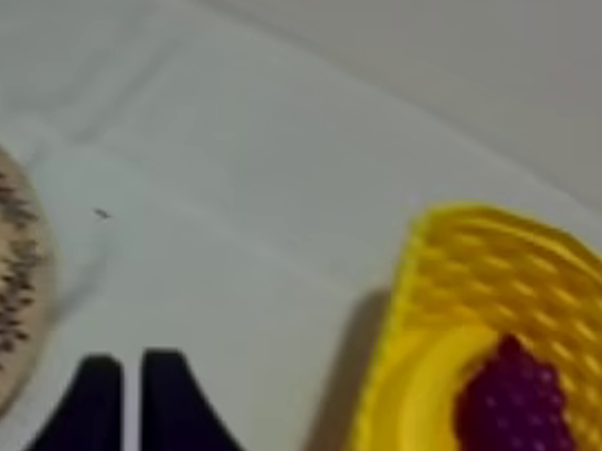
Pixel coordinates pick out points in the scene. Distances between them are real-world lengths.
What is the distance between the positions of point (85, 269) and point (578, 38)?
402mm

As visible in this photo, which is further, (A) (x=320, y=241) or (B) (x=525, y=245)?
(A) (x=320, y=241)

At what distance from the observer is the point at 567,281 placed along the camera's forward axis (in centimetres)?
50.3

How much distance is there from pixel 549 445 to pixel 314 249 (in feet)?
0.65

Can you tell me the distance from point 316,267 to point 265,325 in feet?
0.20

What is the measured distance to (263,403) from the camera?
0.47 m

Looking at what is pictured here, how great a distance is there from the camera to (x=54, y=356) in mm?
447

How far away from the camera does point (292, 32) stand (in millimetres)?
693

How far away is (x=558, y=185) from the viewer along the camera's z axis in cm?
69.5

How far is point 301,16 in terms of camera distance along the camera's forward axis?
2.247 ft

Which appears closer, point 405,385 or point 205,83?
point 405,385

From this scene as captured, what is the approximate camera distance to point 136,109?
0.59 m

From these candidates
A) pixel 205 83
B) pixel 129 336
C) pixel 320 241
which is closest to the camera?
pixel 129 336

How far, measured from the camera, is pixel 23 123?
54.5 centimetres

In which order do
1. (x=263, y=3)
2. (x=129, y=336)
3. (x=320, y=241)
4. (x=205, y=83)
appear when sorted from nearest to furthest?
(x=129, y=336), (x=320, y=241), (x=205, y=83), (x=263, y=3)

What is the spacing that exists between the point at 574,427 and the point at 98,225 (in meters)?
0.32

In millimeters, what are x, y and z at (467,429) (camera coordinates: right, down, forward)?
(98, 118, 486)

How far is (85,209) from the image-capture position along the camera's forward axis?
1.694ft

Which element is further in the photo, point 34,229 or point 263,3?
point 263,3

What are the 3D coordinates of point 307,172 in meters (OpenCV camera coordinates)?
(0.005, -0.037, 0.605)

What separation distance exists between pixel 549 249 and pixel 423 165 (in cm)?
17.8

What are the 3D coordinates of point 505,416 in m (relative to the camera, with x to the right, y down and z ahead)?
(0.118, 0.108, 0.475)

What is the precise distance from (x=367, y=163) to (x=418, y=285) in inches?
5.95
